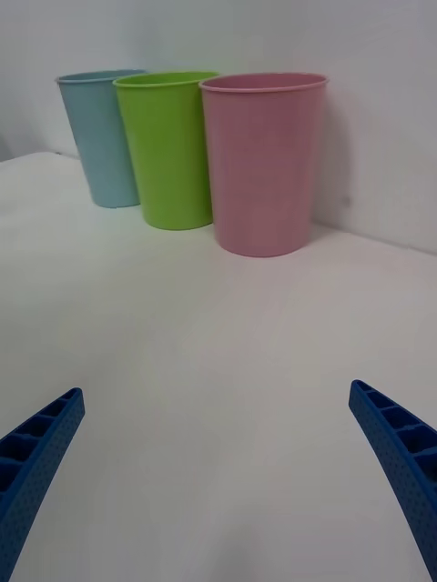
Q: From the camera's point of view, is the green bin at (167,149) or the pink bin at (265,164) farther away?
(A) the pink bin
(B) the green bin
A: (B)
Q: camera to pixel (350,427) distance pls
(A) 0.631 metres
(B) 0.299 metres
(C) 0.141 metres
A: (B)
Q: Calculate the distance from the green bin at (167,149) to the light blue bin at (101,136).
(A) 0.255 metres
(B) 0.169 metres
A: (B)
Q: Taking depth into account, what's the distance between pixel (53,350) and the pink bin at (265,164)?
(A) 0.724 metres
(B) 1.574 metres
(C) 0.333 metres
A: (C)
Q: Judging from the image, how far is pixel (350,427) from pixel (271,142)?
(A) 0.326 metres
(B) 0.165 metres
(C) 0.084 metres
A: (A)
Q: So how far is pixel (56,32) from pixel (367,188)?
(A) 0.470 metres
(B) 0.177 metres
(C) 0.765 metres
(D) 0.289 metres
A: (C)
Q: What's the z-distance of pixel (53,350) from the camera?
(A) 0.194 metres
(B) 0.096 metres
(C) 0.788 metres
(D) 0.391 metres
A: (D)
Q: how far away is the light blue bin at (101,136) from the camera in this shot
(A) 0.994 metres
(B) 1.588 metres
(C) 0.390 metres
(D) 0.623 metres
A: (D)
